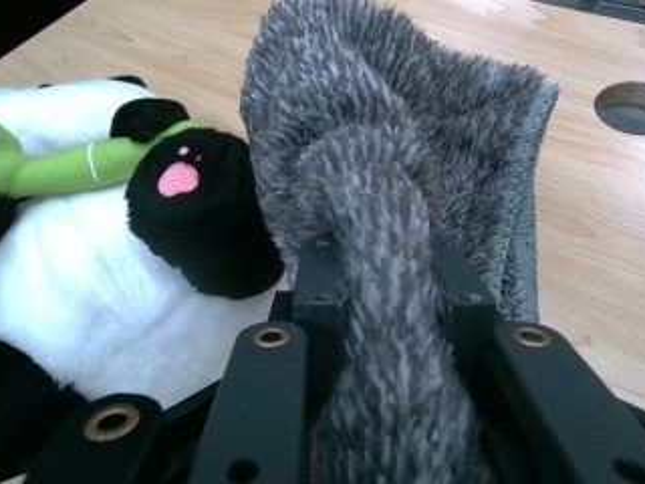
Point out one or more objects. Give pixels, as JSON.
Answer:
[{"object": "grey fuzzy cloth", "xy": [398, 164]}]

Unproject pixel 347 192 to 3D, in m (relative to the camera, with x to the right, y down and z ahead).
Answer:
(0.005, -0.010, 0.085)

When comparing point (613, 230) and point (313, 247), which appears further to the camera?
point (613, 230)

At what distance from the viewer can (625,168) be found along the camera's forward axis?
0.25m

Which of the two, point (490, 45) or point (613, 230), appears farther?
point (490, 45)

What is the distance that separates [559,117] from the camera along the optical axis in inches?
11.05

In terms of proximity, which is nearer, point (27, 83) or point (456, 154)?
point (456, 154)

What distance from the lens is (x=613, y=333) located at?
205 millimetres

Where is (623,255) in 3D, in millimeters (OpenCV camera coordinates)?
(160, 7, 225)

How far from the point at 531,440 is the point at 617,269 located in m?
0.21

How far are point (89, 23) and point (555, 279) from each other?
51.3cm

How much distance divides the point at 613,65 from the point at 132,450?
0.36 metres

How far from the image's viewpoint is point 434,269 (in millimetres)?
83

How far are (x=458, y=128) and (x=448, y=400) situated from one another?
0.11 m

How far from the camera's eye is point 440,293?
7.8cm

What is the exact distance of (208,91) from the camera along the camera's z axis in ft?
1.21

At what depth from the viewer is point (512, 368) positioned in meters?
0.06

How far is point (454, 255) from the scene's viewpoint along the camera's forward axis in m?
0.09
